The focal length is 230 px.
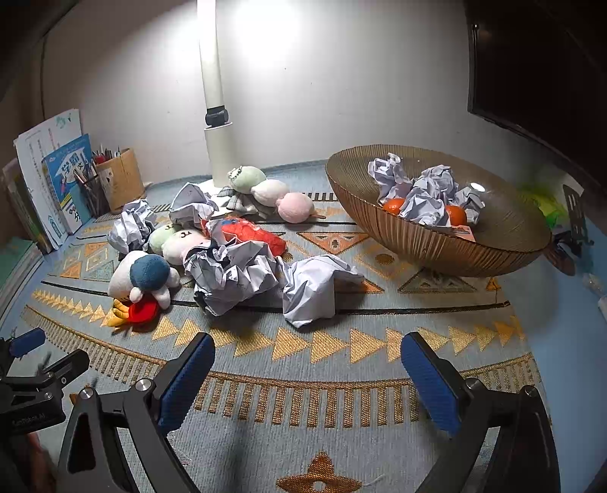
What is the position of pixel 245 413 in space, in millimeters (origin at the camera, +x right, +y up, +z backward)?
(-37, -89, -120)

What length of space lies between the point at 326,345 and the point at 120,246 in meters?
0.242

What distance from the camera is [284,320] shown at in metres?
0.174

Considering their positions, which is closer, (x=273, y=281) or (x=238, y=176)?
(x=273, y=281)

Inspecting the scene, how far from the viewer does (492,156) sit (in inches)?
12.22

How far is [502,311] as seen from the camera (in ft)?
0.525

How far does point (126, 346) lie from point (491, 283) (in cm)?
35.6

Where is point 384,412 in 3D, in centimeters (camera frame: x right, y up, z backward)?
(4.8, -8.8, -11.7)

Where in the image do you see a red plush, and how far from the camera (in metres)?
[252, 233], 0.210 metres

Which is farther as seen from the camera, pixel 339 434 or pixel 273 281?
pixel 273 281

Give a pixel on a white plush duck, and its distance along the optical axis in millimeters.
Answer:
(142, 283), 163 millimeters

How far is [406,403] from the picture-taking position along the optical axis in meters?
0.119

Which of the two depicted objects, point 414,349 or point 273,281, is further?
point 273,281

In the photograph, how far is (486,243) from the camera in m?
0.223

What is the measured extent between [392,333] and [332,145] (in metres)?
0.325

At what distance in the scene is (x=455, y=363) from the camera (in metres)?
0.134

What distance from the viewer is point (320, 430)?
11.2 centimetres

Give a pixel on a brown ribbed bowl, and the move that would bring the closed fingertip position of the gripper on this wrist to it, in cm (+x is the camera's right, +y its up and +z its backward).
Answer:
[436, 243], offset (8.4, 5.3, -0.6)

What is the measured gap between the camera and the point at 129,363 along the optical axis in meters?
0.139

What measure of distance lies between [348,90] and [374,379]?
39.0cm
